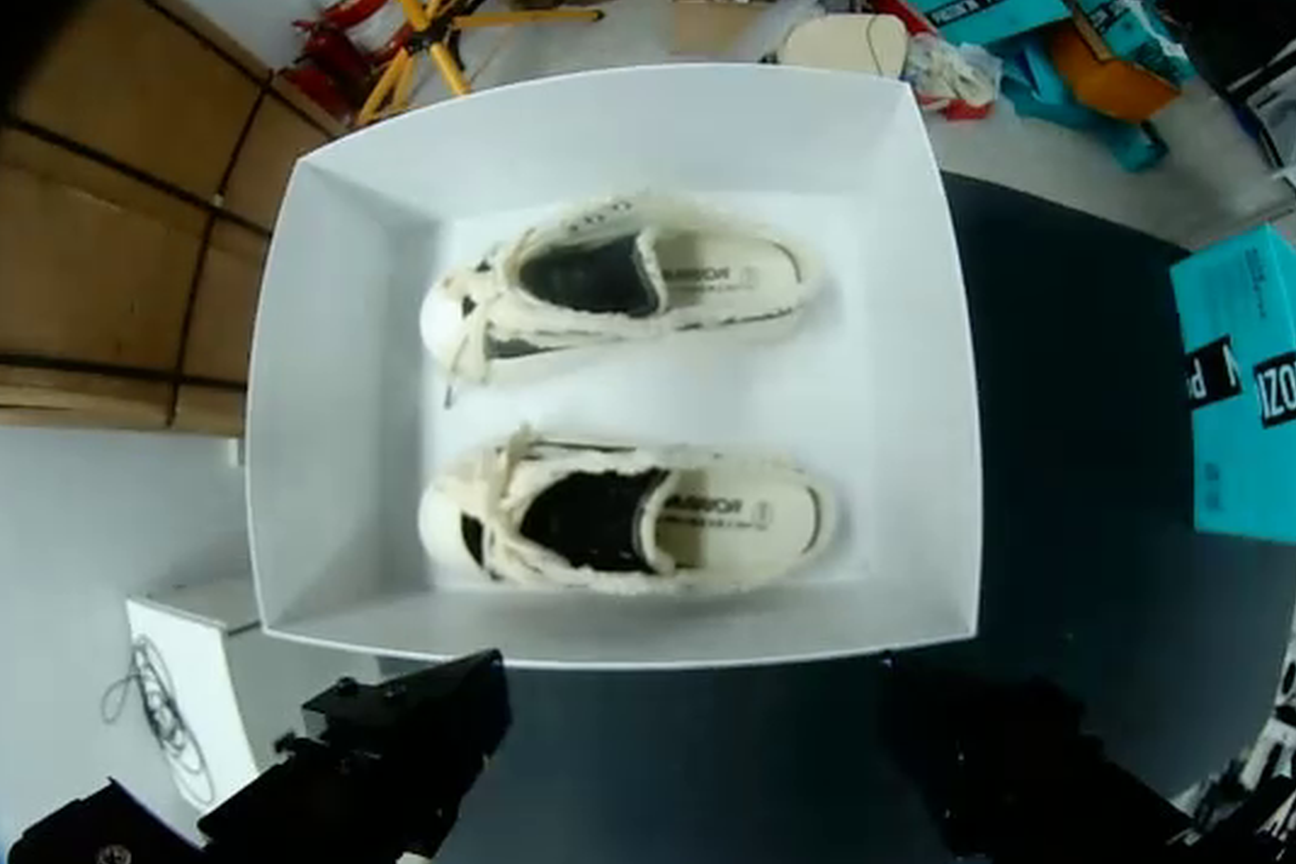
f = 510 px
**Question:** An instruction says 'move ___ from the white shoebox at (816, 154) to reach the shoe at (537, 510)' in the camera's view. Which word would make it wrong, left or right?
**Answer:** right

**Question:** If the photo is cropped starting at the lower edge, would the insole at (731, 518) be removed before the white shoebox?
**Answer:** yes

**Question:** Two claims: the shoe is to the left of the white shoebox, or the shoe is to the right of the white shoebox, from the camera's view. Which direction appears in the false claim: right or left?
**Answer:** right

